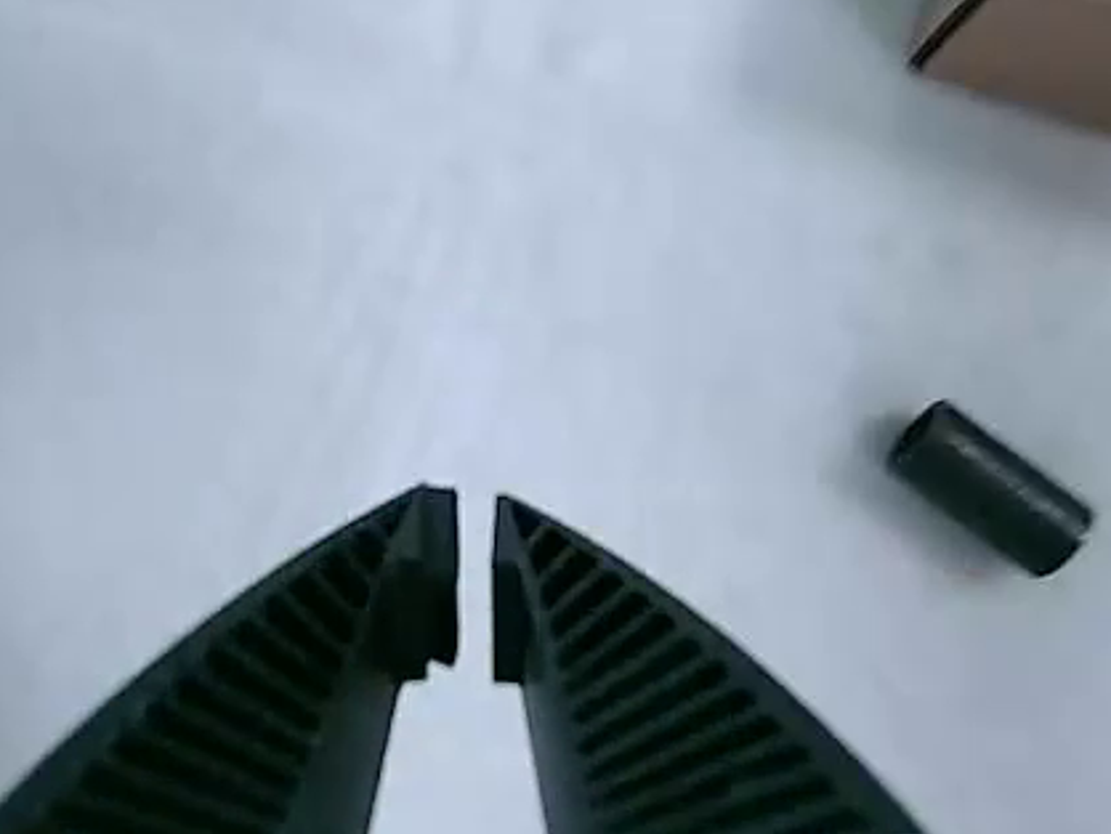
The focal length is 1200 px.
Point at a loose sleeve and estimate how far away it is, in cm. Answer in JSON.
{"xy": [990, 490], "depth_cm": 22.2}
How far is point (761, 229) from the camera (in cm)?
24.7
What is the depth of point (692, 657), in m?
0.103
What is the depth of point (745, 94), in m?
0.253
